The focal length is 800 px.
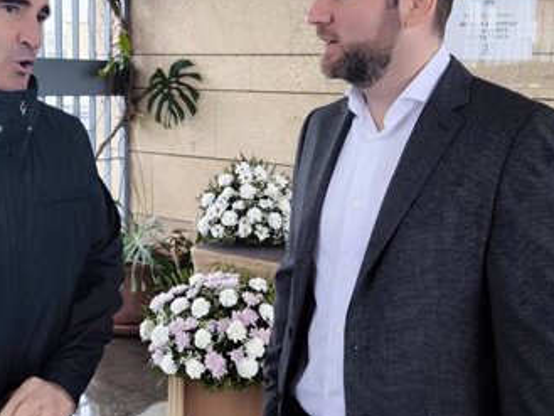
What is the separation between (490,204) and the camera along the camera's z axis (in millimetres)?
1395

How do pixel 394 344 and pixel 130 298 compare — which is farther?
pixel 130 298

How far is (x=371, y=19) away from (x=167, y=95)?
14.4ft

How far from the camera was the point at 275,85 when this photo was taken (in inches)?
217

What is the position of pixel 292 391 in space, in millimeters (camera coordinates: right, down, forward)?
(31, 395, 1743)

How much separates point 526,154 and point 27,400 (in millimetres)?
1119

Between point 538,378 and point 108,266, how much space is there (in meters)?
1.07

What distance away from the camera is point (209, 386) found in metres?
3.62

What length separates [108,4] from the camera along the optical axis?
6.08 m

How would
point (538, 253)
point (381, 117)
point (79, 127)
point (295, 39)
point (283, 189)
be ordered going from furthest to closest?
point (295, 39)
point (283, 189)
point (79, 127)
point (381, 117)
point (538, 253)

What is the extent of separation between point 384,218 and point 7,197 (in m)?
0.81

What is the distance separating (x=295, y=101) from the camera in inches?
214

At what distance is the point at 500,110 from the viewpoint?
1.46 m

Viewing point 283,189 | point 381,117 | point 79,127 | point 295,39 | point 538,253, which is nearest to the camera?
point 538,253

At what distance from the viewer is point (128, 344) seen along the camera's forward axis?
545cm

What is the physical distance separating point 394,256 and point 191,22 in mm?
4719

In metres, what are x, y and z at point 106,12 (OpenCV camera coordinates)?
(-1.33, -1.53, 6.12)

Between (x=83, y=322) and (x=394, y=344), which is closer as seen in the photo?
(x=394, y=344)

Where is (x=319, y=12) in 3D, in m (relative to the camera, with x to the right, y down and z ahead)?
(0.09, -0.40, 1.64)

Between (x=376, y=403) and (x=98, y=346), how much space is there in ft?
2.47

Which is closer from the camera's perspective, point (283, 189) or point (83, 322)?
point (83, 322)

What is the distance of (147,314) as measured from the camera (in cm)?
415

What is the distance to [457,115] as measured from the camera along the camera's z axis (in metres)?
1.49
